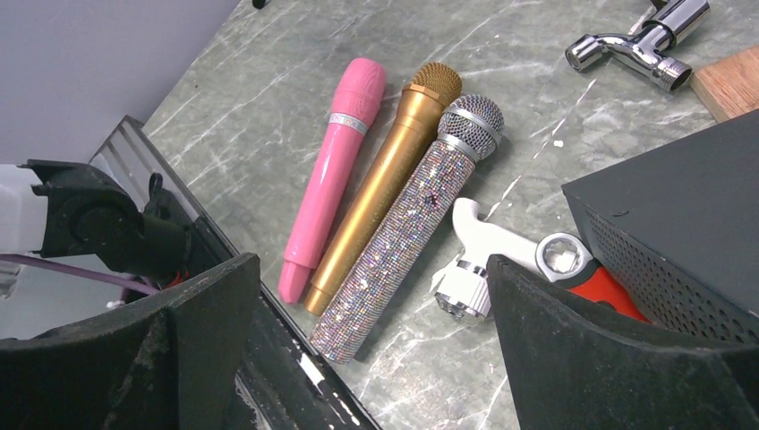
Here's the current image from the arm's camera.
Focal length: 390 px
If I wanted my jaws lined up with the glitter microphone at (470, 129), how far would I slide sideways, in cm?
6.8 to the right
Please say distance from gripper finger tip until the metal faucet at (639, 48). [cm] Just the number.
26.8
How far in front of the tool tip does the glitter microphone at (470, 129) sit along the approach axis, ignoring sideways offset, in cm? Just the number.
15.3
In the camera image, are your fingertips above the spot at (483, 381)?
yes
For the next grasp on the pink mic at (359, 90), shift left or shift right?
left
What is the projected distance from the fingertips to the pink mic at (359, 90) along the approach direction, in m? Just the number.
0.232
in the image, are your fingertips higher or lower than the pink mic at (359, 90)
lower
